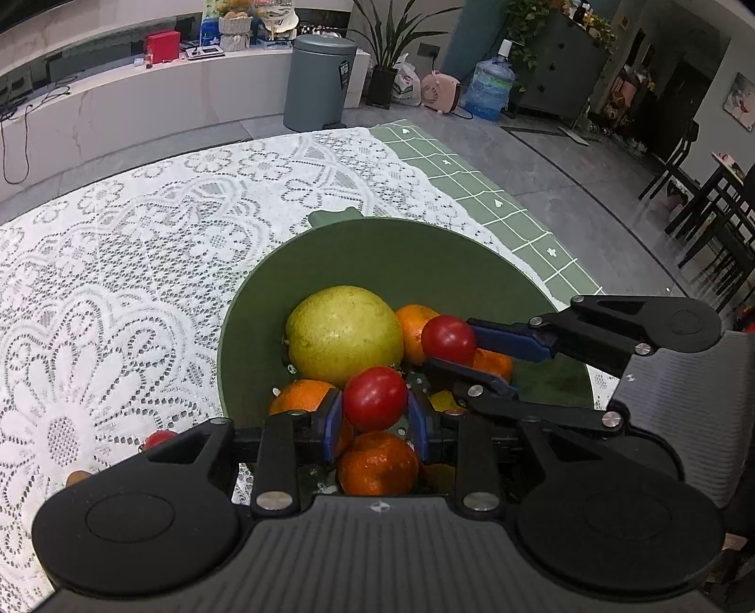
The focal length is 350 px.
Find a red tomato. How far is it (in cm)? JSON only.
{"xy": [375, 397], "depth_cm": 14.1}
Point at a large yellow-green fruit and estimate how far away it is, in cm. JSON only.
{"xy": [345, 334], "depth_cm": 18.6}
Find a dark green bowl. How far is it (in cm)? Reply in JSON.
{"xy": [425, 254], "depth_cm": 23.1}
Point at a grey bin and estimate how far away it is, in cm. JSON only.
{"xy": [318, 83], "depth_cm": 111.8}
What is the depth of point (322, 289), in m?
0.21
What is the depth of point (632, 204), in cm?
189.8
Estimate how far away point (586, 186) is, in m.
1.75
